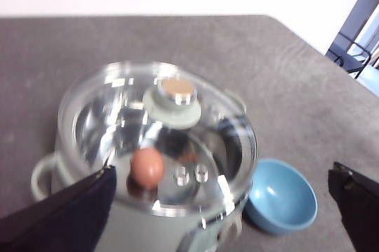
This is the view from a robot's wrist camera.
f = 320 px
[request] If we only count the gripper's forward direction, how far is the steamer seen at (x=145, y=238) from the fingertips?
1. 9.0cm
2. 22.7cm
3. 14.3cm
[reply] 3
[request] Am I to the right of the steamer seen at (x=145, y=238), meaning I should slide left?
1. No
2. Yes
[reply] 2
